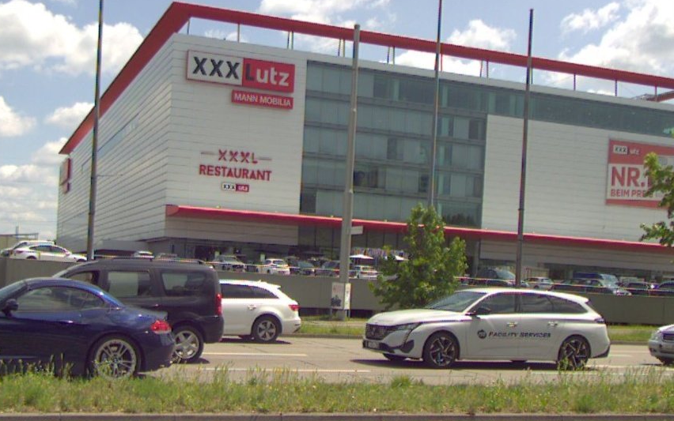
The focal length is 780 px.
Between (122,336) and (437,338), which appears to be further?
(437,338)

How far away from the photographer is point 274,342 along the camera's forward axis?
17467mm

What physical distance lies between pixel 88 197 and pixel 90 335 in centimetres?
1616

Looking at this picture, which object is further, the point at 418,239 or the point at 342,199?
the point at 418,239

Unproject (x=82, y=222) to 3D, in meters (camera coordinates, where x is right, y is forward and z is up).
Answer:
(-8.14, 24.11, -0.33)

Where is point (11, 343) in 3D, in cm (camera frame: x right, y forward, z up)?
(-379, 853, -147)

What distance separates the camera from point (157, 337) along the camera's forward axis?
9.30 m

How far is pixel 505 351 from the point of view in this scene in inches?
577

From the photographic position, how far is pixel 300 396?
7.65 m

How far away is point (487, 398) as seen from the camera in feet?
27.0

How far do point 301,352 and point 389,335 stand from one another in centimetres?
213

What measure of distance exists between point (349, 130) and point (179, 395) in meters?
20.9

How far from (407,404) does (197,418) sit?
223cm

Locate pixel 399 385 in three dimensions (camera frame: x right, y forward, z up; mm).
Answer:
(692, 9022, -1925)

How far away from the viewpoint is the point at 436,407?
7.86 m

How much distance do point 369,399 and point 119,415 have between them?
8.64 feet

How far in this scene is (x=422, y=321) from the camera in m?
14.0

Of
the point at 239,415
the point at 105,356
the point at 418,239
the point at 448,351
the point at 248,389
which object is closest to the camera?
the point at 239,415

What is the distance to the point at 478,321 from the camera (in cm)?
1441

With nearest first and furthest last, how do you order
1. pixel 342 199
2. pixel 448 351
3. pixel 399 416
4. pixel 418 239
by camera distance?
1. pixel 399 416
2. pixel 448 351
3. pixel 342 199
4. pixel 418 239

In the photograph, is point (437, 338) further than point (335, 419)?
Yes

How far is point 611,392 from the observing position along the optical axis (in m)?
9.52

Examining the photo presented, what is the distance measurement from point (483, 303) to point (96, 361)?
27.5ft
